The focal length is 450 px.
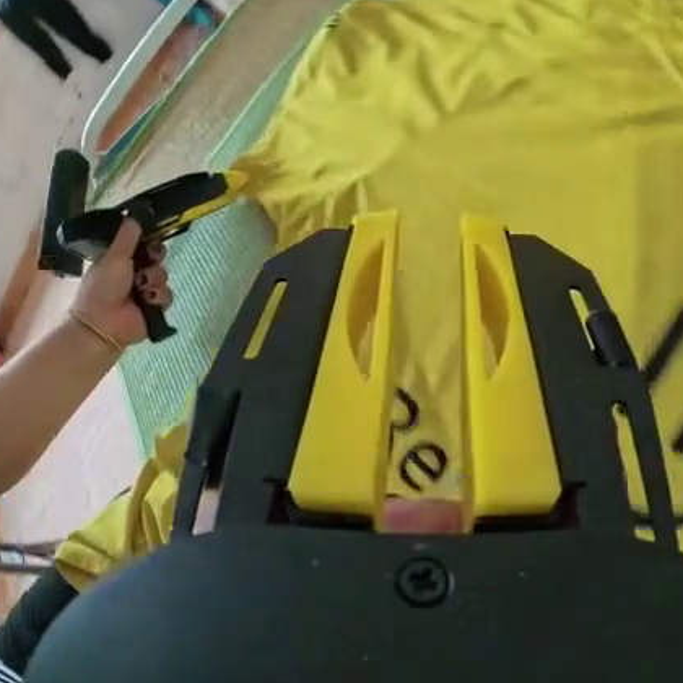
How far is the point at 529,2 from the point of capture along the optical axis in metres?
0.317

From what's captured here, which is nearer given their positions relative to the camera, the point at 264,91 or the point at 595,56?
the point at 595,56

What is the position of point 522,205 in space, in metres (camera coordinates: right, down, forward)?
(0.132, -0.096, 0.303)

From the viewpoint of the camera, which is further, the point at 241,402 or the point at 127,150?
the point at 127,150

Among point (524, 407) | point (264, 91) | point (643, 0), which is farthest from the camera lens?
point (264, 91)

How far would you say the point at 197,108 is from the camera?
0.681 metres

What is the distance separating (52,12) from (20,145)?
90.8cm

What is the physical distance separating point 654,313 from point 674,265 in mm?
33

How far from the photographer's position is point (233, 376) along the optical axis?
3.29 inches

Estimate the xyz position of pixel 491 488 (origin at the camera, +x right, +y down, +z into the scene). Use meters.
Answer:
(0.021, 0.023, 0.065)

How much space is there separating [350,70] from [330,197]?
0.555ft

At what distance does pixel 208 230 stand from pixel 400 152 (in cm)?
28.4

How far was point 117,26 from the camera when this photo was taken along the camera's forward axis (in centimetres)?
224.7

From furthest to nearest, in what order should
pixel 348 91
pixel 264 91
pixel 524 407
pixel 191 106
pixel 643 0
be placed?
pixel 191 106 > pixel 264 91 > pixel 348 91 > pixel 643 0 > pixel 524 407

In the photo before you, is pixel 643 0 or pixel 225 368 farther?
pixel 643 0

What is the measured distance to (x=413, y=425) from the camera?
335mm

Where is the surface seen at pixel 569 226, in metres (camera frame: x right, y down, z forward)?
(0.156, -0.074, 0.277)

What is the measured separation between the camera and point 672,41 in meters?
0.230

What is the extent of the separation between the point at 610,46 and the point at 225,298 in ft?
1.493

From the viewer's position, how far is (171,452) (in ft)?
1.542

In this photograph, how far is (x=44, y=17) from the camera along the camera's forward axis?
1972mm

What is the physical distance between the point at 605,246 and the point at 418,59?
0.279 meters

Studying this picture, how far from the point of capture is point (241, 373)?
0.274ft
